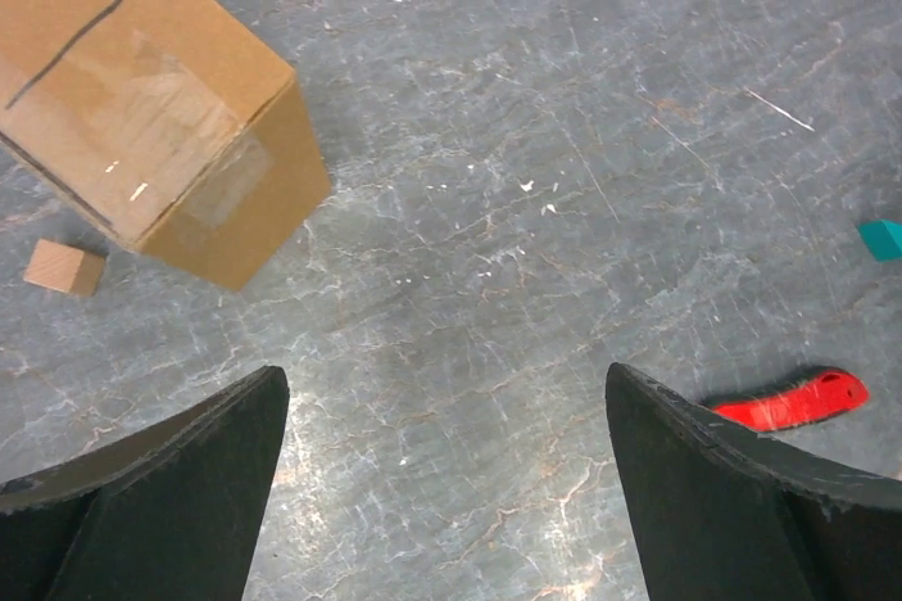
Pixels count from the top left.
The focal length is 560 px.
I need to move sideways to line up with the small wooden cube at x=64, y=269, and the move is 25.1 cm left.
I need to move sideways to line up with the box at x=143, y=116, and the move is 13.7 cm left.
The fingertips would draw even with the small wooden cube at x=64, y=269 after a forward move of 17.2 cm.
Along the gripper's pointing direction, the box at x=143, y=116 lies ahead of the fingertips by 14.7 cm.
